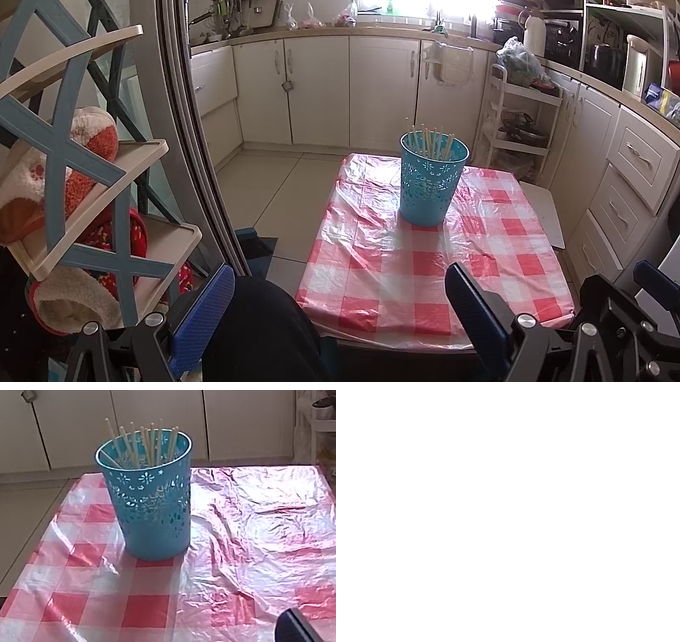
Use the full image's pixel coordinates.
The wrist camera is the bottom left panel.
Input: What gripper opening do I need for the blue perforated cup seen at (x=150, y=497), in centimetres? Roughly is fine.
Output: 11
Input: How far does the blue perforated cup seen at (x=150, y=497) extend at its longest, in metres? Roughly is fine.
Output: 0.20
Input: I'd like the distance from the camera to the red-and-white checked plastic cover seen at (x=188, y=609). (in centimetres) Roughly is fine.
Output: 44
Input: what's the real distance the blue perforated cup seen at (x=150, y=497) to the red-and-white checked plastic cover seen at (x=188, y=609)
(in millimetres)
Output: 150
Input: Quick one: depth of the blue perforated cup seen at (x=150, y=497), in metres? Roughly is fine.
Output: 0.46
